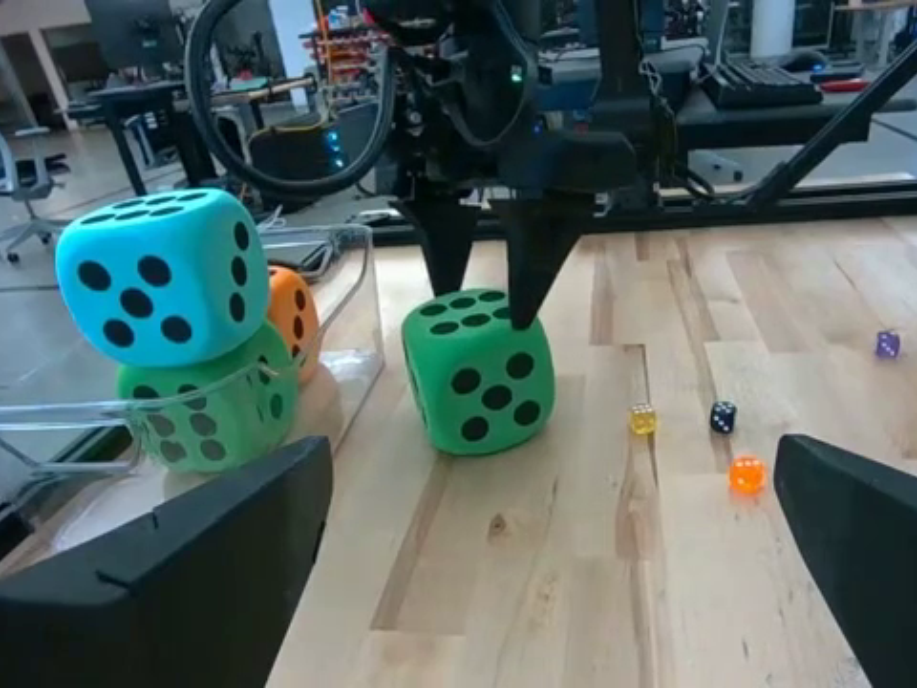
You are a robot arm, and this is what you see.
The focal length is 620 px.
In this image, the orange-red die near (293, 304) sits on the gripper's left.
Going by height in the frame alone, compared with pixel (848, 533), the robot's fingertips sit higher.
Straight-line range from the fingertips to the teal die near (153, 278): 27.8 cm.
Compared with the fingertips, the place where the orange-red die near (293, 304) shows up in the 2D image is higher.
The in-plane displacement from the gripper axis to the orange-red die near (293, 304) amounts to 16.8 cm to the left and 7.0 cm down.
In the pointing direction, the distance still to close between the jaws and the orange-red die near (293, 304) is 34.9 cm.
